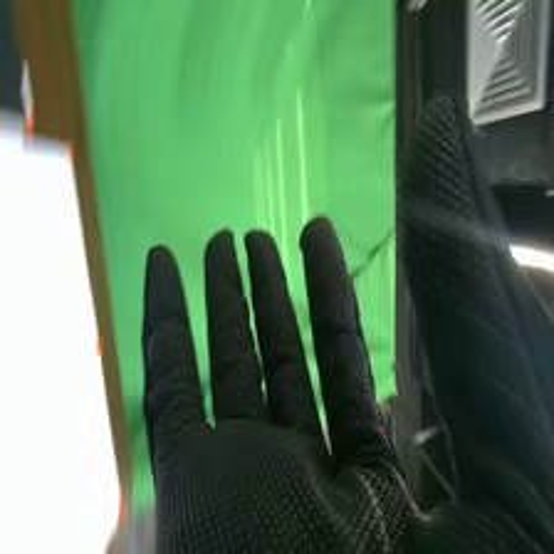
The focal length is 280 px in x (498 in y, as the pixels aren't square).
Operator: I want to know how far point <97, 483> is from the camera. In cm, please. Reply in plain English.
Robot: From the lens, point <97, 483> is about 34.7 cm away.
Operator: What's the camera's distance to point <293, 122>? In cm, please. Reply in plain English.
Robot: Point <293, 122> is at a depth of 127.8 cm.
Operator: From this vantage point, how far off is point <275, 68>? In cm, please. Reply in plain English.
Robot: Point <275, 68> lies at roughly 123.0 cm from the camera.
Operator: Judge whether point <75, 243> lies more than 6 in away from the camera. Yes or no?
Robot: Yes.
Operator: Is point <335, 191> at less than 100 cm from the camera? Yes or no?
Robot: No.
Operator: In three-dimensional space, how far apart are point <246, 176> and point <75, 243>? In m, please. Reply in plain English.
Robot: The distance separating point <246, 176> and point <75, 243> is roughly 0.955 m.
